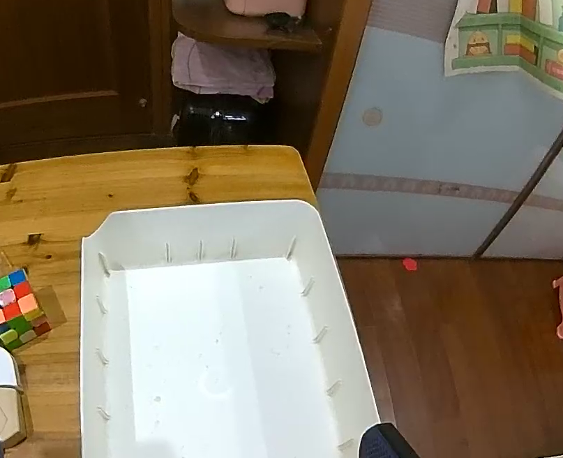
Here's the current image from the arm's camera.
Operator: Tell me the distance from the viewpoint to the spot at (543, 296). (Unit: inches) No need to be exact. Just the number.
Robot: 60
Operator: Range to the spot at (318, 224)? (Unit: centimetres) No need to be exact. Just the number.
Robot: 45
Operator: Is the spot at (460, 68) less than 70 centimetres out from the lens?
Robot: no
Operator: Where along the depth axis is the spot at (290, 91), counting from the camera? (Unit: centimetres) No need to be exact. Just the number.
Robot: 106
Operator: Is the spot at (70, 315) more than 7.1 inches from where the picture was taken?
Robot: yes
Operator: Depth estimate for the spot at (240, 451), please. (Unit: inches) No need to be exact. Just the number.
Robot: 14
